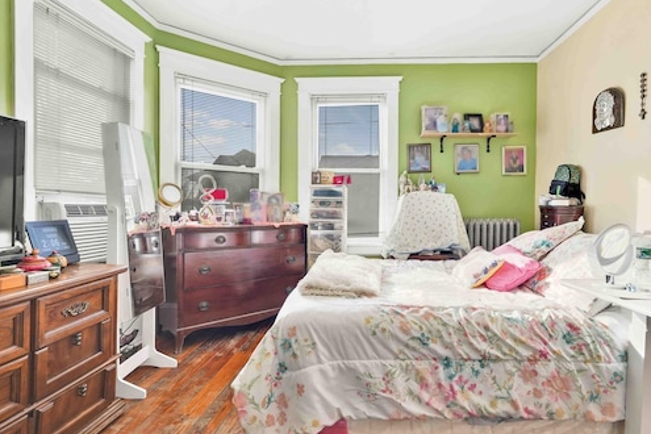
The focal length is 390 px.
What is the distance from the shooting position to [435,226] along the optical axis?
12.1 feet

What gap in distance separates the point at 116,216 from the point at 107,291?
1.76 ft

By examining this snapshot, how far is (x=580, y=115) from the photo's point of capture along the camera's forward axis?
9.67 feet

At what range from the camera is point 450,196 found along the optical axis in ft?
12.2

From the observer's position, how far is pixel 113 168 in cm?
254

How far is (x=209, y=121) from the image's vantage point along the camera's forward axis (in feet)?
12.9

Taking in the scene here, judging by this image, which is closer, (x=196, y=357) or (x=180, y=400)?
(x=180, y=400)

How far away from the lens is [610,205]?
8.41 feet

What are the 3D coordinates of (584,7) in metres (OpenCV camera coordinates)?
(1.97, -1.59, 2.72)

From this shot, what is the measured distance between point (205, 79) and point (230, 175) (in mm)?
945

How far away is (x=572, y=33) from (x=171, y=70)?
3526mm

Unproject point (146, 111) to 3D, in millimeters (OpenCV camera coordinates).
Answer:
(-1536, -924, 3491)

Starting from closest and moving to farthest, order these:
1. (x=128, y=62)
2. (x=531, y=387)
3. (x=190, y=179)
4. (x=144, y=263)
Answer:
(x=531, y=387) → (x=144, y=263) → (x=128, y=62) → (x=190, y=179)

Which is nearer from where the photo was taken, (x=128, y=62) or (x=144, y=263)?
(x=144, y=263)

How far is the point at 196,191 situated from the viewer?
3.90 meters

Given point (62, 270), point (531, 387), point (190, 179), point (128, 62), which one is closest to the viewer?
point (531, 387)

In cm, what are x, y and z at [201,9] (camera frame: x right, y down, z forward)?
(-99, -168, 319)

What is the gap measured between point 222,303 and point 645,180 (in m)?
3.16

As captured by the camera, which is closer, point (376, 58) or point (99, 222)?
point (99, 222)

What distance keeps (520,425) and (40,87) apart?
315 cm

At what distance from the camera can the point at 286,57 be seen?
4053 millimetres

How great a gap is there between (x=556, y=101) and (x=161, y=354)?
388 centimetres

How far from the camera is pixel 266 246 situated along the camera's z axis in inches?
139
